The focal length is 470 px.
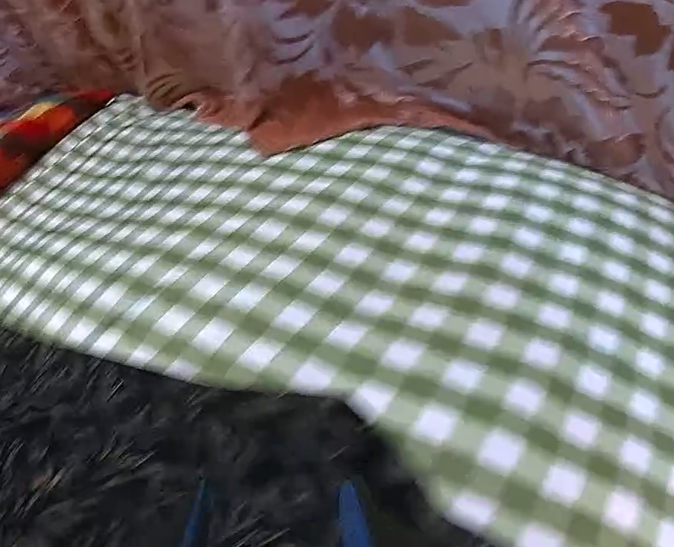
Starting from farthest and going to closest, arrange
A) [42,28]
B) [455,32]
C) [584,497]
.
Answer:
[42,28]
[455,32]
[584,497]

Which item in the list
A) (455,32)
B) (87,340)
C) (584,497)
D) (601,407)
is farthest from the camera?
(455,32)

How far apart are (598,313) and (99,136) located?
1.704 ft

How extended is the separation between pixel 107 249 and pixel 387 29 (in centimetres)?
28.9

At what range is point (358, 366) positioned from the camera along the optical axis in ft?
0.66

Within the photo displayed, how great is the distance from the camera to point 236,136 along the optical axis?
0.41m

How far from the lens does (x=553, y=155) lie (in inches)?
14.68

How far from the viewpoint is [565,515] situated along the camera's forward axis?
0.14 m

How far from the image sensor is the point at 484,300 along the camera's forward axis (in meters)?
0.23

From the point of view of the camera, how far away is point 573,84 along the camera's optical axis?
30.7 cm

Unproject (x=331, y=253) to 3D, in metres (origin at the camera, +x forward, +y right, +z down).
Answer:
(0.265, -0.003, -0.011)

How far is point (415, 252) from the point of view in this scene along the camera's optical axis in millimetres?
261

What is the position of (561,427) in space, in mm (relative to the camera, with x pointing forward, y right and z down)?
(170, 94, 58)

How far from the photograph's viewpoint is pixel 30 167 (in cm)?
46.6

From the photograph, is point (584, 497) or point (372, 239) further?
point (372, 239)

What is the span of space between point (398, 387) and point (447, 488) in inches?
1.96

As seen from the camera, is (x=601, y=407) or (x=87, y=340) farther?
(x=87, y=340)

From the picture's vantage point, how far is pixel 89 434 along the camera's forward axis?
170 mm

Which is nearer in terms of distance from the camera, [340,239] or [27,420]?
[27,420]

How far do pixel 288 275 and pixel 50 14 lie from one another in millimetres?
552

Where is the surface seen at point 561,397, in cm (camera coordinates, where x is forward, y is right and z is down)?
(18.1, 9.8, 4.8)

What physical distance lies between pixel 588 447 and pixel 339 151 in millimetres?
273

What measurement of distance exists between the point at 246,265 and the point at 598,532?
21.9cm
